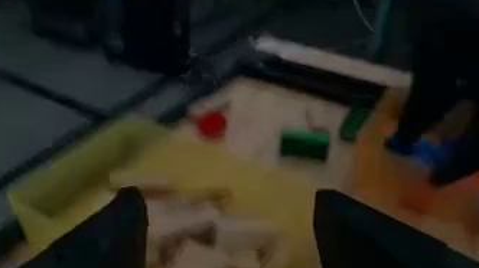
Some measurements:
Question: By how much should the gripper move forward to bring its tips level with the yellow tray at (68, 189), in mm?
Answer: around 361 millimeters

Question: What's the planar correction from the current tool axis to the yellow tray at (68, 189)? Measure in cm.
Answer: 14.8 centimeters left and 17.7 centimeters down

